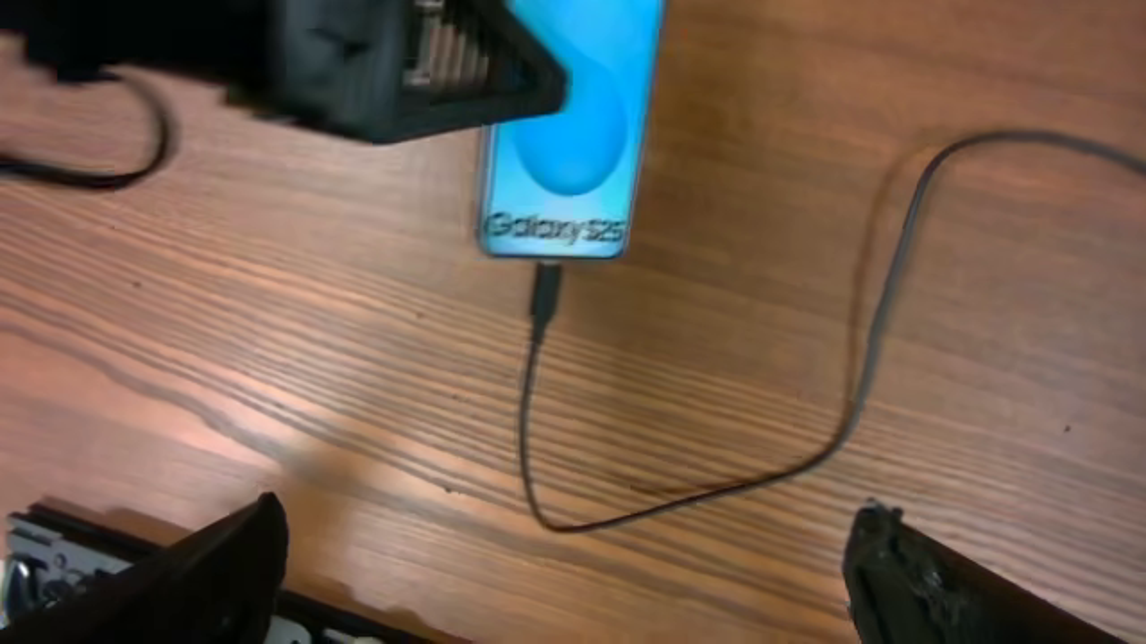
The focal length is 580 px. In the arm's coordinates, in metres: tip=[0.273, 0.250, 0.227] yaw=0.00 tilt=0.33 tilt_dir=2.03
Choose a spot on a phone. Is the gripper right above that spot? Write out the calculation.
Phone: pixel (563, 158)
Spot straight below the gripper: (632, 326)
Error right in the image ≈ -0.026 m
Error up in the image ≈ 0.081 m
Image right, in the arm's axes = (cos(yaw), sin(yaw)) = (cos(0.00), sin(0.00)) = (1.000, 0.000)
Image up, in the arm's axes = (-sin(yaw), cos(yaw)) = (0.000, 1.000)
Move = error right · image right + error up · image up = -0.026 · (1.000, 0.000) + 0.081 · (0.000, 1.000) = (-0.026, 0.081) m
New position = tip + move = (0.273, 0.250) + (-0.026, 0.081) = (0.247, 0.331) m
Length of the move = √((-0.026)² + 0.081²) = 0.085 m
Lined up (within 0.02 m)? 0.085 ≥ 0.02, so no
